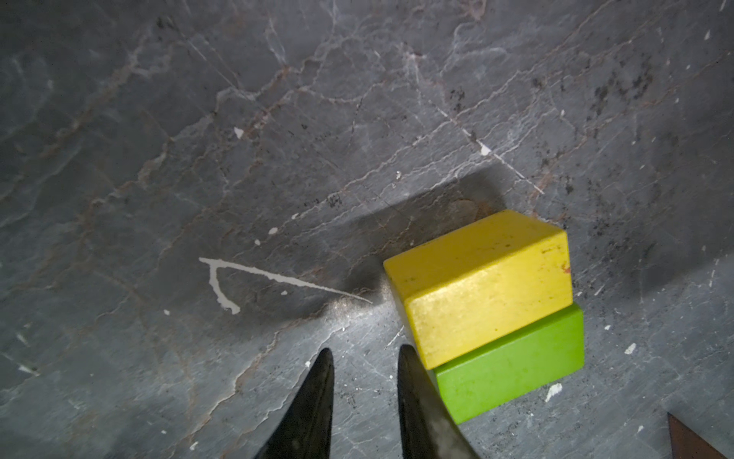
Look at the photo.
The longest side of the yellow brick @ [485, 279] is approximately 6 cm.
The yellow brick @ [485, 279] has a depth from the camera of 8 cm.
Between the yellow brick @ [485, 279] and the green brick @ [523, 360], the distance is 4 cm.
